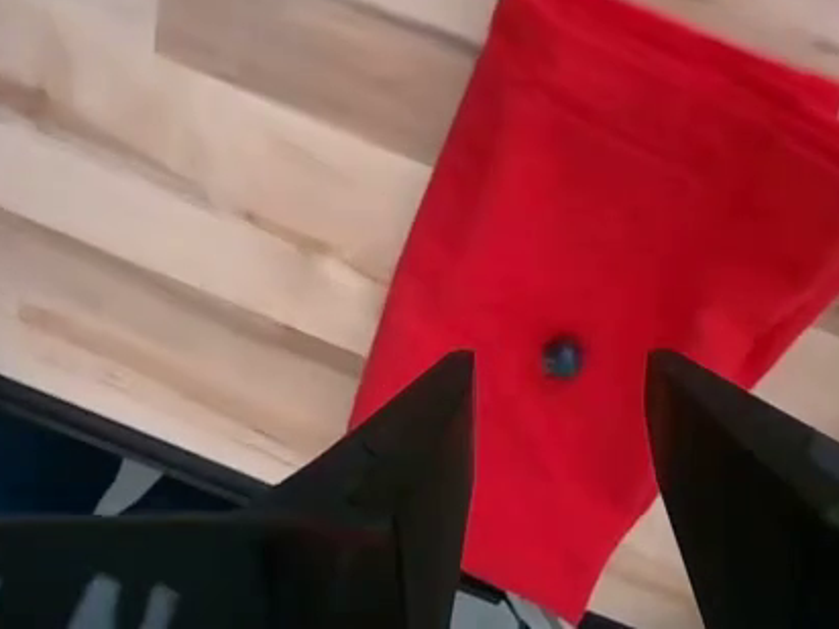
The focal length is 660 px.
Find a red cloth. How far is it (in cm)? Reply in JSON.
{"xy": [662, 210], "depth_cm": 20.3}
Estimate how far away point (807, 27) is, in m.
0.184
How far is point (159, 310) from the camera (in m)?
0.273
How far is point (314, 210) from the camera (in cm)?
23.8
